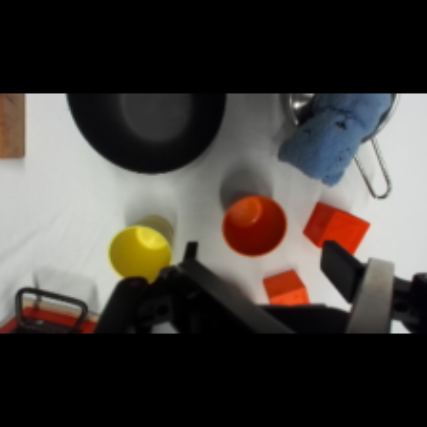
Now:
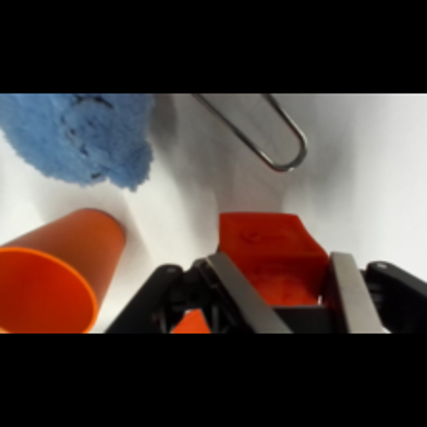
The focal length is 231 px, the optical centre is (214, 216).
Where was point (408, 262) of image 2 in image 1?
[404, 269]
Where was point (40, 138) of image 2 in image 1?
[323, 158]
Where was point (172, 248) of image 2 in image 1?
hidden
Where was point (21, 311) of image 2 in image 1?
[226, 234]
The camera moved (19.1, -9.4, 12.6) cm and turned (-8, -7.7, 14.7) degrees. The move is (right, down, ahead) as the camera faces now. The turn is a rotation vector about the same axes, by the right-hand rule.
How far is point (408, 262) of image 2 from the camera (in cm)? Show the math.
In image 1: (404, 269)
Lens distortion: small
With the camera's turn undone = (404, 269) rotated by (8, 7.7, -14.7) degrees = (465, 181)
Disparity in y = 181 - 262 = -81 px
Pixels from centre = 181 - 216 = -35 px
Depth = (focal length * move down - pixels from centre * move ahead) / disparity = (231 * (-9.4) - (-35) * 12.6) / (-81) = (-2171.4 - (-441)) / (-81) = -1730.4 / (-81) = 21.4 cm
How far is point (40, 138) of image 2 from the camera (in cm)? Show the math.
In image 1: (323, 158)
Lens distortion: small
With the camera's turn undone = (323, 158) rotated by (8, 7.7, -14.7) degrees = (345, 82)
Disparity in x = 345 - 40 = 305 px
Pixels from centre = 345 - 214 = 131 px
Depth = (focal length * move right - pixels from centre * move ahead) / disparity = (231 * 19.1 - 131 * 12.6) / 305 = (4412.1 - 1650.6) / 305 = 2761.5 / 305 = 9.1 cm
